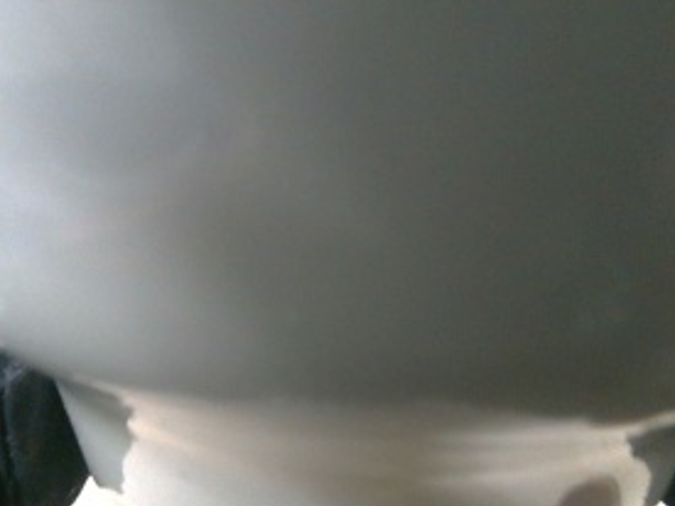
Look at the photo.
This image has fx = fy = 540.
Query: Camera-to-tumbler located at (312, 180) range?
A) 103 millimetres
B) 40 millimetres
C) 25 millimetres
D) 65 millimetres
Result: B)
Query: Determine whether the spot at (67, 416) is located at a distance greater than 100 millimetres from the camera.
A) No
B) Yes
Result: A)
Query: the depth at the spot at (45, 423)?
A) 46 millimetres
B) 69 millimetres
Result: B)
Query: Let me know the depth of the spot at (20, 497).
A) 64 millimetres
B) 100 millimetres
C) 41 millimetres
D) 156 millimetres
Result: A)
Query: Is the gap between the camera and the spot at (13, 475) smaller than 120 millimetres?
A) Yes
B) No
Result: A)
